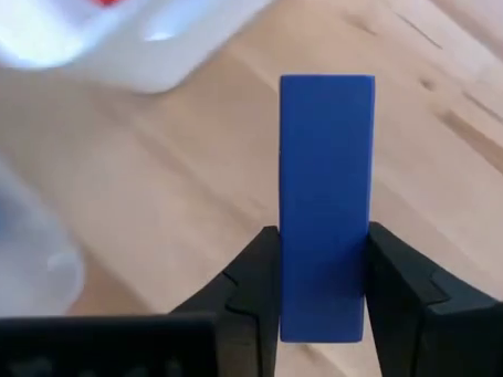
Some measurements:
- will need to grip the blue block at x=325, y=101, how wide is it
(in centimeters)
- Around 2.4 centimeters, I'd say.
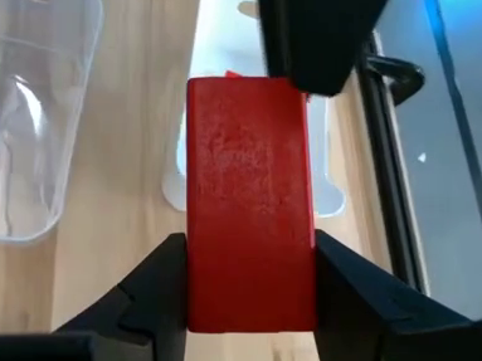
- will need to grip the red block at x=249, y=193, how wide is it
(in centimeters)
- Around 2.9 centimeters, I'd say.
